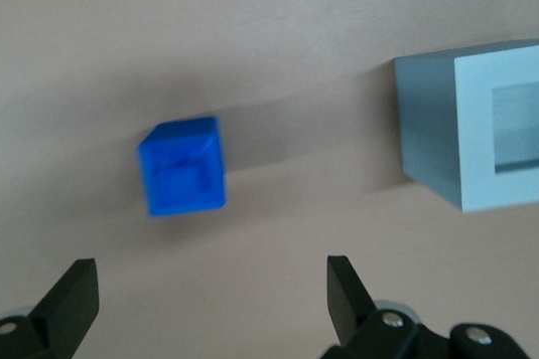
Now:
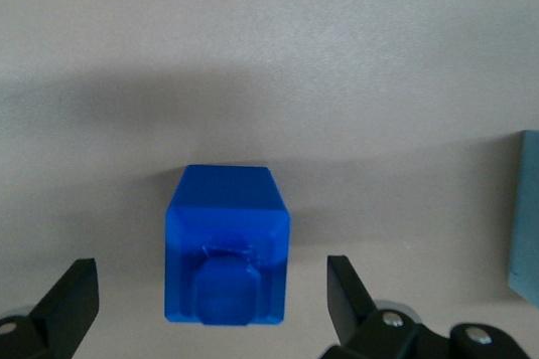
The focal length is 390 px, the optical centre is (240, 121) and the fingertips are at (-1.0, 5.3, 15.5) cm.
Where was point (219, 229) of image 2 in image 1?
[173, 152]
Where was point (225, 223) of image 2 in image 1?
[175, 146]
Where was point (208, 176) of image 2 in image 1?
[169, 126]
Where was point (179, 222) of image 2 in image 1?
[147, 152]
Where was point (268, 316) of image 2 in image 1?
[212, 200]
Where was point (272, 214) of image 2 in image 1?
[206, 136]
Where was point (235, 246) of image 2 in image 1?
[183, 158]
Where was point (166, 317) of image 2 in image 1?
[150, 214]
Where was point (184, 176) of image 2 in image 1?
[154, 130]
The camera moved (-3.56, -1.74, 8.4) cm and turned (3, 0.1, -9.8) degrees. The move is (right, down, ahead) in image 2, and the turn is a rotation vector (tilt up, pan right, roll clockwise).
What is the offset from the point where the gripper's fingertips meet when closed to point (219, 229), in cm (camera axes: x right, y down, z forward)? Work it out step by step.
In image 1: (173, 152)
Lens distortion: small
Corrected for the turn = (173, 152) rotated by (-3, -0.1, 9.8) degrees = (166, 161)
Shift in y = 161 - 229 = -68 px
Pixels from centre = 161 - 121 = 40 px
Depth = (focal length * move down - pixels from centre * move ahead) / shift = (390 * (-1.74) - 40 * 8.4) / (-68) = (-678.6 - 336) / (-68) = -1014.6 / (-68) = 14.9 cm
Right of the camera = (x - centre x) * depth / focal length = (219 - 240) * 14.9 / 390 = -0.8 cm
Down from the camera = (y - centre y) * depth / focal length = (229 - 121) * 14.9 / 390 = 4.1 cm
From the fingertips = (right, down, depth) - fingertips = (-0.8, 4.1, 14.9) - (-1.0, 5.3, 15.5) = (0.2, -1.2, -0.6) cm
Between the fingers? maybe
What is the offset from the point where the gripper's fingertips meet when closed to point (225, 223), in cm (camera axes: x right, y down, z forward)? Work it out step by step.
In image 1: (175, 146)
Lens distortion: small
Corrected for the turn = (175, 146) rotated by (-3, -0.1, 9.8) degrees = (169, 155)
Shift in y = 155 - 223 = -68 px
Pixels from centre = 155 - 121 = 34 px
Depth = (focal length * move down - pixels from centre * move ahead) / shift = (390 * (-1.74) - 34 * 8.4) / (-68) = (-678.6 - 285.6) / (-68) = -964.2 / (-68) = 14.2 cm
Right of the camera = (x - centre x) * depth / focal length = (225 - 240) * 14.2 / 390 = -0.5 cm
Down from the camera = (y - centre y) * depth / focal length = (223 - 121) * 14.2 / 390 = 3.7 cm
From the fingertips = (right, down, depth) - fingertips = (-0.5, 3.7, 14.2) - (-1.0, 5.3, 15.5) = (0.5, -1.6, -1.3) cm
Between the fingers? maybe
